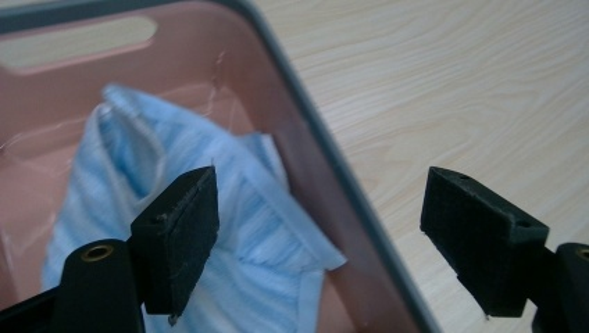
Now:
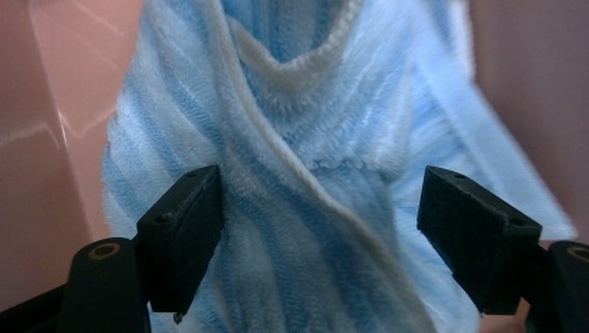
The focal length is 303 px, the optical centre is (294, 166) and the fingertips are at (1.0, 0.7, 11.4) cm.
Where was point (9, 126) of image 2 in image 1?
out of view
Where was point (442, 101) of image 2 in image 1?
[265, 196]
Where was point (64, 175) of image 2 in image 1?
[8, 289]
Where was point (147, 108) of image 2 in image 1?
[74, 230]
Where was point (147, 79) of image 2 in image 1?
[74, 212]
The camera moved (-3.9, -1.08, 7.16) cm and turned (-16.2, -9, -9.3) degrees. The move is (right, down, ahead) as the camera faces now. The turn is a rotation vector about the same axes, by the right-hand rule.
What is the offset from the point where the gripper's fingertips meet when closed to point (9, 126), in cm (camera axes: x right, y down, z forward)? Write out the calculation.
Match in image 1: out of view, so can't triangulate
Depth: about 12.5 cm
Right of the camera: about -11.9 cm
Down from the camera: about -1.7 cm
Offset = (right, down, depth) - fingertips = (-11.9, -1.7, 12.5) - (1.0, 0.7, 11.4) = (-12.9, -2.4, 1.1) cm
Between the fingers? no
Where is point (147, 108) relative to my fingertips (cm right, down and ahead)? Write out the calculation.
Match in image 1: (74, 230)
Lens distortion: small
Corrected for the turn = (74, 230) rotated by (16.2, 9, 9.3) degrees = (140, 112)
Disparity in x = 140 - 147 = -7 px, too small to triangulate
Depth: about 10.0 cm
Right of the camera = (x - centre x) * depth / focal length = (147 - 294) * 10.0 / 303 = -4.9 cm
Down from the camera = (y - centre y) * depth / focal length = (108 - 166) * 10.0 / 303 = -1.9 cm
Offset = (right, down, depth) - fingertips = (-4.9, -1.9, 10.0) - (1.0, 0.7, 11.4) = (-5.9, -2.6, -1.4) cm
Between the fingers? no
